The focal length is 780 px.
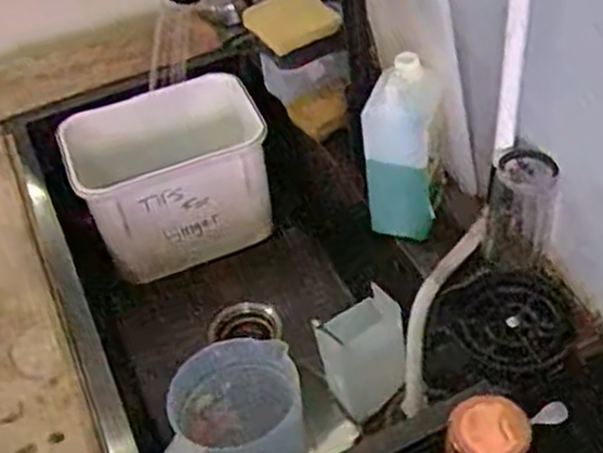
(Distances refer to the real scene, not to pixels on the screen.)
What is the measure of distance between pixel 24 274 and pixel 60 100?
1.235 feet

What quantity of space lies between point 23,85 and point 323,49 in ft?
1.685

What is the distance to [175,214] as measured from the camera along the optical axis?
45.46 inches

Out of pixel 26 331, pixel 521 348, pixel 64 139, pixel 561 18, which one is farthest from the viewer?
pixel 64 139

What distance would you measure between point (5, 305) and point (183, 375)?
0.757 ft

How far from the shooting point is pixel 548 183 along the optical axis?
0.784m

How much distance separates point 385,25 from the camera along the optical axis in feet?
3.351

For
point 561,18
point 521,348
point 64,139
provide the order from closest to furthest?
1. point 561,18
2. point 521,348
3. point 64,139

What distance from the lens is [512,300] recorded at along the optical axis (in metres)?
0.828

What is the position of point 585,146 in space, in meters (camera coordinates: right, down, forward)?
(0.272, -0.076, 0.738)

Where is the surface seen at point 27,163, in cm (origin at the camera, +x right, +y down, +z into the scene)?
(-40.3, -9.3, 117.6)

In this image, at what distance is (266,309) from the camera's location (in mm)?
1130

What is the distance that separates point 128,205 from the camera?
1.113 metres

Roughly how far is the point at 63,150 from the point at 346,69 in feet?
1.406

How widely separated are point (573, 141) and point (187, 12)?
74.5 centimetres

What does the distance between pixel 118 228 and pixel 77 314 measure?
28.8 cm

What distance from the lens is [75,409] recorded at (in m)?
0.809

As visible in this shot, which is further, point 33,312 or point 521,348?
point 33,312

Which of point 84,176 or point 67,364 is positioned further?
point 84,176

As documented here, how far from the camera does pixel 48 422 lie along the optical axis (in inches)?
31.77

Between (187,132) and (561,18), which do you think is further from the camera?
(187,132)

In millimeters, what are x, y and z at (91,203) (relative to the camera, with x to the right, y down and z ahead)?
(-287, -32, 1090)

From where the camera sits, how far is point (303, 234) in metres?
1.224
